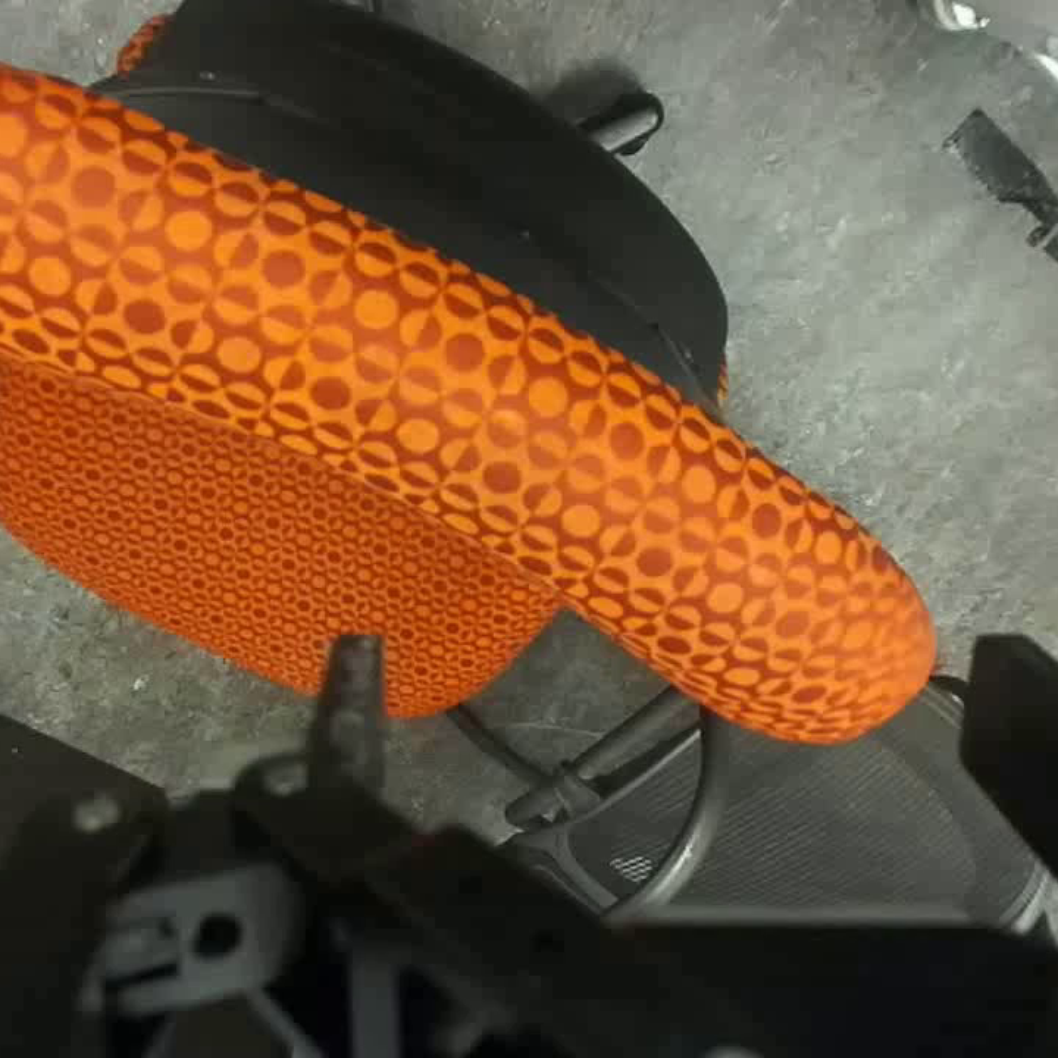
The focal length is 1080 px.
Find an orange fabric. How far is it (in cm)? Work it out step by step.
Location: (83, 244)
Edge pixels: (324, 465), (430, 248)
Apparent span = √((430 - 324)² + (465 - 248)²) = 242 px
True span ≈ 7.8 cm
Distance = focal length · true span / apparent span = 1080 · 7.8 / 242 = 34.8 cm
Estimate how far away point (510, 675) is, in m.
1.611
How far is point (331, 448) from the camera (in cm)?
35.2
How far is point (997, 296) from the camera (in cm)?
124.1
